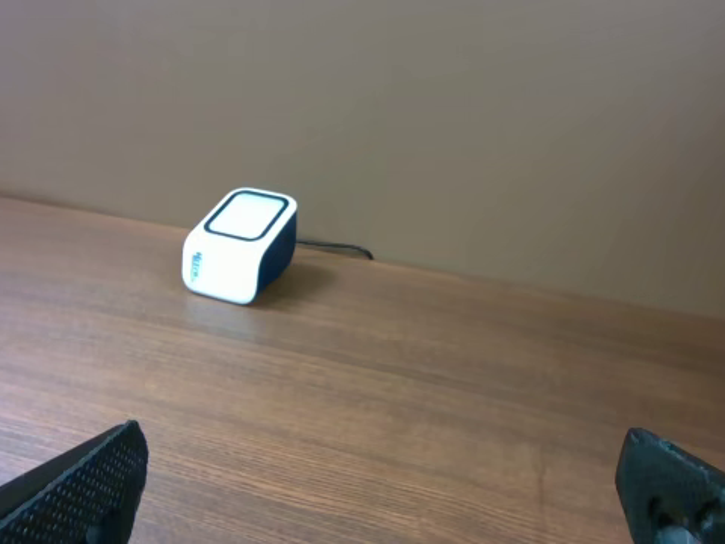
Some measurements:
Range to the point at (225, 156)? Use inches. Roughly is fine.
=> Roughly 25 inches.
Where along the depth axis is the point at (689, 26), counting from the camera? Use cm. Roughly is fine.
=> That's 46 centimetres.
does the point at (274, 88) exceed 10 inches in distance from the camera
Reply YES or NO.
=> YES.
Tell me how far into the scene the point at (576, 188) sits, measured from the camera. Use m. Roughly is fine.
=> 0.55 metres, roughly.
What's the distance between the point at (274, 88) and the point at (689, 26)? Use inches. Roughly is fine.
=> It comes to 17 inches.
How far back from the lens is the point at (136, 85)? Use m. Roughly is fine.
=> Roughly 0.63 metres from the viewpoint.
